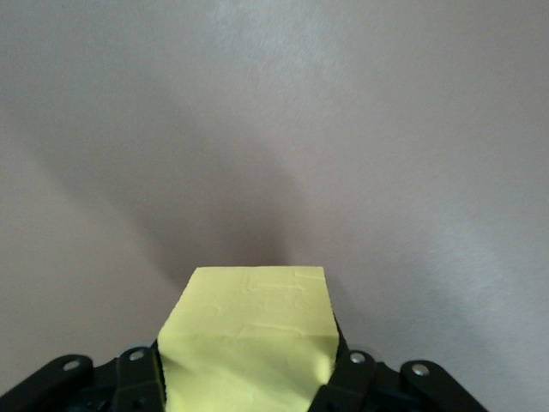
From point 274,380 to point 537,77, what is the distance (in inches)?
7.87

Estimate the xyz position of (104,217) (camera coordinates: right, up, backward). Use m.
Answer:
(-0.116, -0.005, -0.222)

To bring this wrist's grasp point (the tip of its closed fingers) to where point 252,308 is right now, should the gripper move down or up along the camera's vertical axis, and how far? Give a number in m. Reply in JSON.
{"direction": "up", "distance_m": 0.025}

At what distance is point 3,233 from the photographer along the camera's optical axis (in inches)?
9.21

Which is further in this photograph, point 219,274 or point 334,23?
point 334,23

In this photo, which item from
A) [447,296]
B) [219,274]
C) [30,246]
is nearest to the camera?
[219,274]

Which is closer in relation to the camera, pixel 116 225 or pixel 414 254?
pixel 414 254

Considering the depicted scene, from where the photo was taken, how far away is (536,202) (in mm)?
188

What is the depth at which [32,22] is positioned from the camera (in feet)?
0.66

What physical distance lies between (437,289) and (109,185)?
22.0 cm

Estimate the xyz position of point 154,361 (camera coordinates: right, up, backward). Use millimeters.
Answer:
(-41, -51, -111)

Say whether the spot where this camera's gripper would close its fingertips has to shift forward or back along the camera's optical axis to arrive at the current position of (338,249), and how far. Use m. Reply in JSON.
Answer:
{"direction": "forward", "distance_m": 0.043}

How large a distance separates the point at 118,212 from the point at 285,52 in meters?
0.15

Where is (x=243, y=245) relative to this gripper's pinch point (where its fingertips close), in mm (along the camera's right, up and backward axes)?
(-12, 39, -50)

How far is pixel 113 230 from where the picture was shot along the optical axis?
0.22 m

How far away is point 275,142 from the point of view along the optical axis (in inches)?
7.83

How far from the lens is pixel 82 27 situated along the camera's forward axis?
19.9 centimetres

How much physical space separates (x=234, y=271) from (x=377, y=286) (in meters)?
0.10

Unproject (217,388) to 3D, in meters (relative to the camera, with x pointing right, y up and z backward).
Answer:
(-0.021, -0.062, -0.114)

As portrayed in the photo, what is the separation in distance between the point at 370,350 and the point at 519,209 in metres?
0.12

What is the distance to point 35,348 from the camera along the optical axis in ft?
0.82

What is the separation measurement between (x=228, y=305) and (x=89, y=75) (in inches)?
6.77

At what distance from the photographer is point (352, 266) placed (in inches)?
8.19

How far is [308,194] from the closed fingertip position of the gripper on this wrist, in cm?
8.6

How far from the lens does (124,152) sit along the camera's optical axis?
8.33 inches

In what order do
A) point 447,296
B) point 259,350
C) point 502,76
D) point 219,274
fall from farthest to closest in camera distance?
point 447,296, point 502,76, point 219,274, point 259,350
